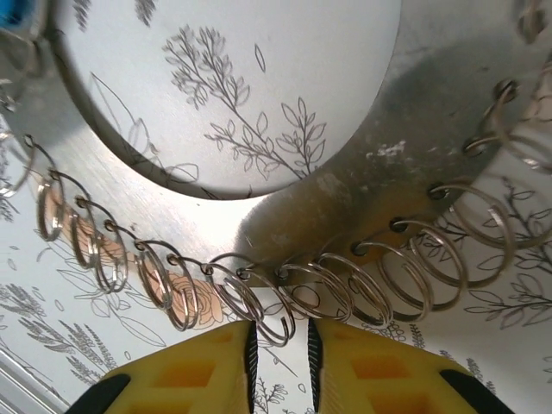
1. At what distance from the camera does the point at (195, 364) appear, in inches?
2.7 inches
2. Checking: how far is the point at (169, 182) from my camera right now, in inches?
3.9 inches
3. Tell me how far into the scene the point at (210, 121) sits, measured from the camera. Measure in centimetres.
8.7 centimetres
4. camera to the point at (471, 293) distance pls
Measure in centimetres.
8.5 centimetres
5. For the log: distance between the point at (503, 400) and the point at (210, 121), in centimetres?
11.3 centimetres
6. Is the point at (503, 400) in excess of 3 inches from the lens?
Yes
